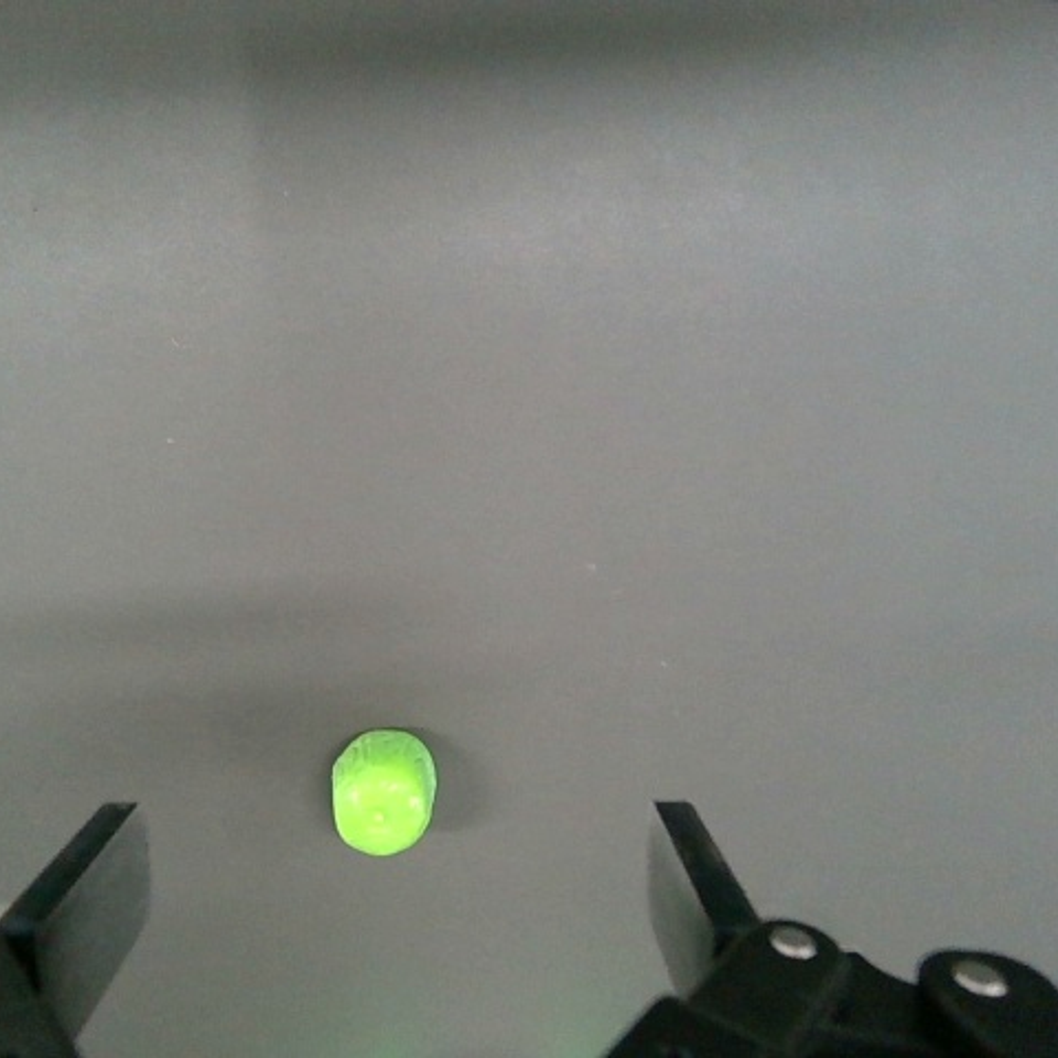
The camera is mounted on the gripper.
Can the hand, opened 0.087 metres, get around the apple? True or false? True
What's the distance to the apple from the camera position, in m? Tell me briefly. About 0.549 metres.
